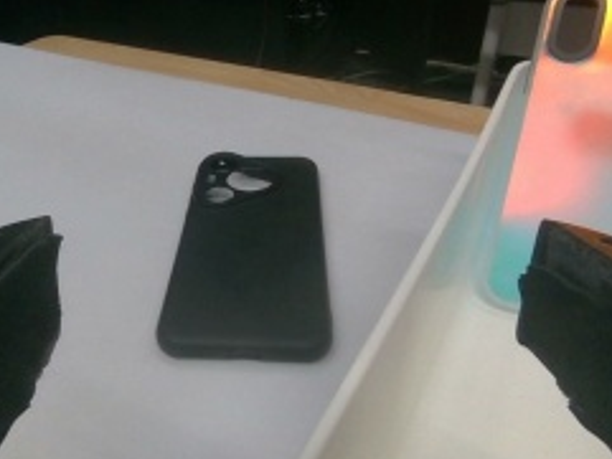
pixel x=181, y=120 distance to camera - 42.8 cm
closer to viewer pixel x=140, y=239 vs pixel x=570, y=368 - Pixel x=570, y=368
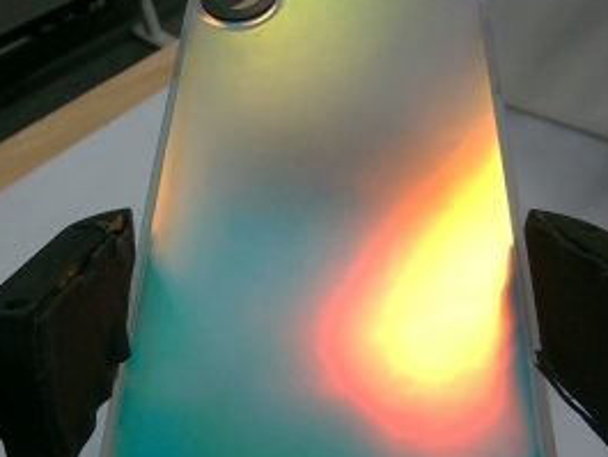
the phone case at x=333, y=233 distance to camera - 9.9 cm
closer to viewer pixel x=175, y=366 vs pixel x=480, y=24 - Pixel x=175, y=366
